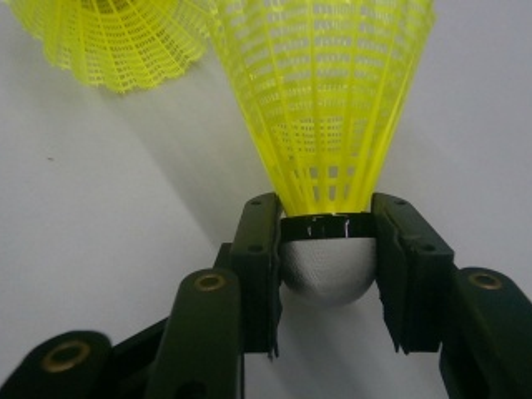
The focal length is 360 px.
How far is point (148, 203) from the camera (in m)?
0.126
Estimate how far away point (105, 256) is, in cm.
11.7
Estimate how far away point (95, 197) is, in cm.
12.5
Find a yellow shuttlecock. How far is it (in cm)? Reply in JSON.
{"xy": [128, 44], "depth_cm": 14.5}
